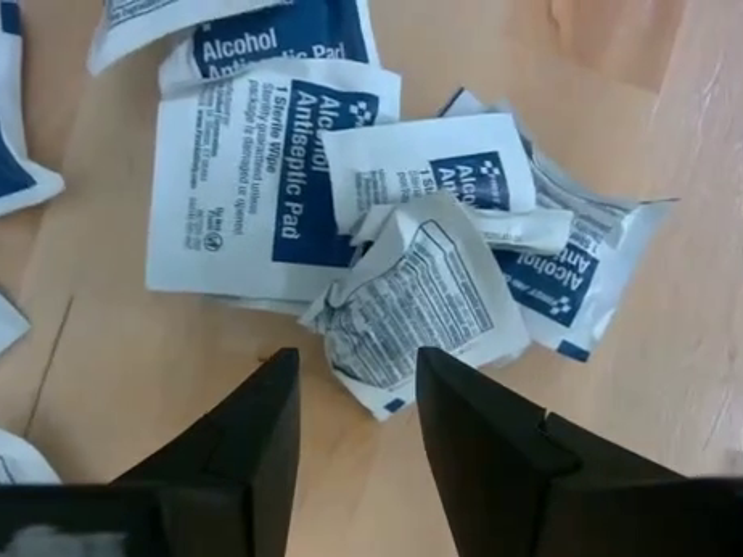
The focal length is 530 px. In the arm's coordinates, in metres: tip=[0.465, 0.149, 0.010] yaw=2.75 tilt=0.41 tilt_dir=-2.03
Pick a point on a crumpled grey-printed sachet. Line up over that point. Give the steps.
Crumpled grey-printed sachet: at (428, 306)
Where the gripper would land: (368, 375)
Offset right in the picture ≈ 0.012 m
Offset up in the picture ≈ 0.016 m
Picture right, in the arm's axes = (cos(yaw), sin(yaw)) = (cos(2.75), sin(2.75)) = (-0.924, 0.382)
Picture up, in the arm's axes = (-sin(yaw), cos(yaw)) = (-0.382, -0.924)
Move = offset right × picture right + offset up × picture up = 0.012 × (-0.924, 0.382) + 0.016 × (-0.382, -0.924) = (-0.017, -0.010) m
New position = tip + move = (0.465, 0.149) + (-0.017, -0.010) = (0.448, 0.139) m
Distance to move = √((-0.017)² + (-0.010)²) = 0.01972 m
Lined up to begin with (within 0.02 m)? 0.01972 < 0.02, so yes
